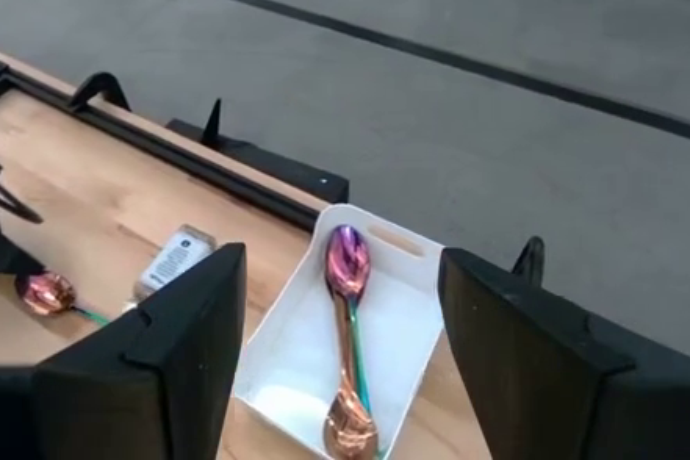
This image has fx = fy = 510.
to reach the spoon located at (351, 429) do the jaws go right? Yes.
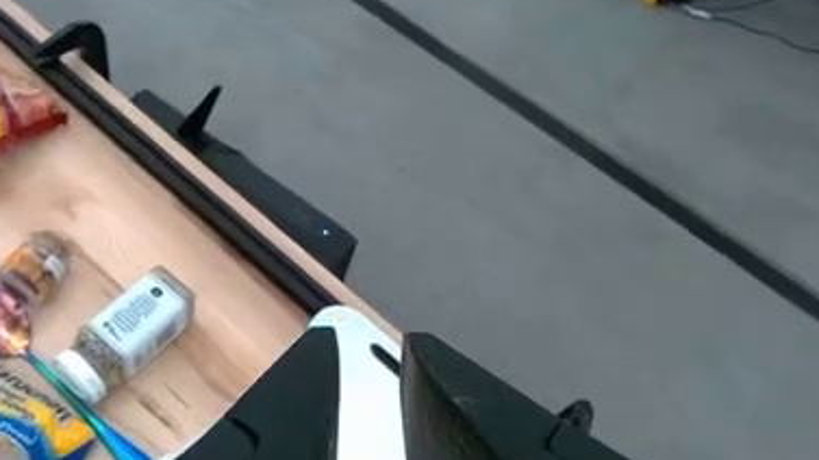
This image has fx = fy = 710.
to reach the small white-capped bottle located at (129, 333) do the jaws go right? No.
